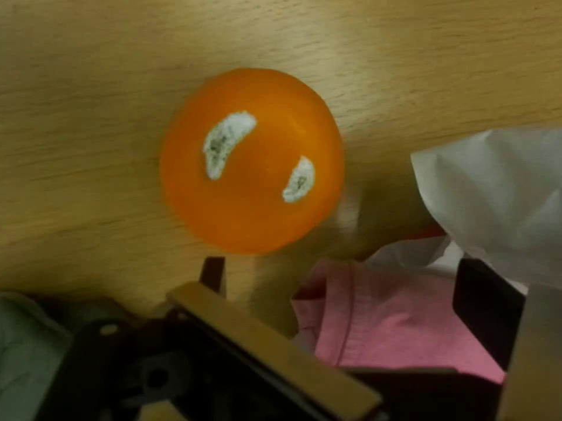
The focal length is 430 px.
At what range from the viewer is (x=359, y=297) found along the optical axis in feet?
0.577

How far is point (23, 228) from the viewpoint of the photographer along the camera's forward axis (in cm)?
20.1

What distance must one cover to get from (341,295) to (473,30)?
0.149 metres

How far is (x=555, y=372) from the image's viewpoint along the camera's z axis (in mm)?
88

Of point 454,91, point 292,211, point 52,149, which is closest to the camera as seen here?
point 292,211

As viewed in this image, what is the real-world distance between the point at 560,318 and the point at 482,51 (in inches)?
6.22

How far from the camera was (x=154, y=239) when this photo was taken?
0.213 metres

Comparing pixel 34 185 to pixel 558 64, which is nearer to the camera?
pixel 34 185

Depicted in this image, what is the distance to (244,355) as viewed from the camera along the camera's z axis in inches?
3.51

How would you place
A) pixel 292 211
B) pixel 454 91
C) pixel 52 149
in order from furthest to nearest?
pixel 454 91, pixel 52 149, pixel 292 211

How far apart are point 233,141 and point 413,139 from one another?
113mm

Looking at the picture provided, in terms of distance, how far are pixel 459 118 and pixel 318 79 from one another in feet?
0.254

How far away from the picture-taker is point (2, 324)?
18.6 cm

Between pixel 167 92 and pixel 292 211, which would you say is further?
pixel 167 92

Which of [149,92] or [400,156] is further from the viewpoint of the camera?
[400,156]

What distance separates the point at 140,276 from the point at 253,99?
11.6 cm

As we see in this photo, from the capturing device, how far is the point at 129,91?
0.196 meters

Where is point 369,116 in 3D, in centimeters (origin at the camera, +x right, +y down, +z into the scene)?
(4.4, -4.7, 21.9)

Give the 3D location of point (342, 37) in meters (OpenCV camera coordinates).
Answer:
(0.029, -0.083, 0.208)

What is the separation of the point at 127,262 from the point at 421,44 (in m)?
0.182

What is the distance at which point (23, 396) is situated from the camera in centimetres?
19.0

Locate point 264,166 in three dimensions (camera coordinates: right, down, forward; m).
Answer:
(-0.006, -0.016, 0.156)

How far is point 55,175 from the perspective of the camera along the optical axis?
19.9 centimetres
